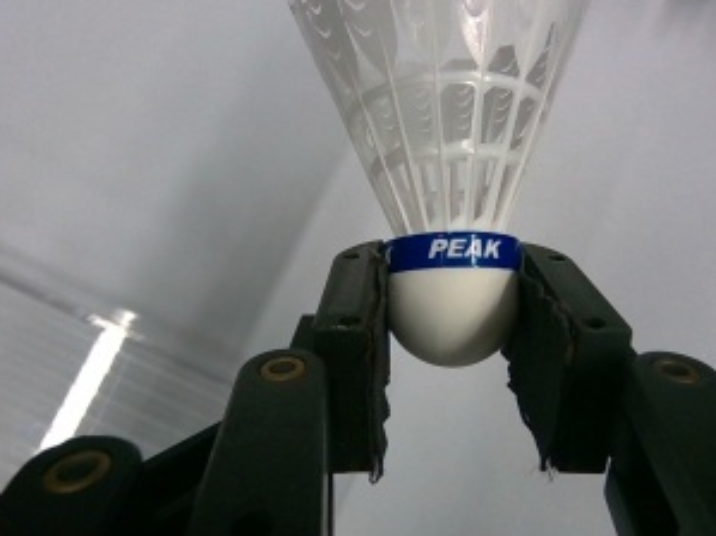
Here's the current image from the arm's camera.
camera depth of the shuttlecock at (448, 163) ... 9cm.
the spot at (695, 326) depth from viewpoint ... 26cm.
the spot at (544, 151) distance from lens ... 27cm.
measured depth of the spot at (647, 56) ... 28cm.
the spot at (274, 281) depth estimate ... 25cm.
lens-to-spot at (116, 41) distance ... 27cm.
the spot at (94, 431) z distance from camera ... 24cm.
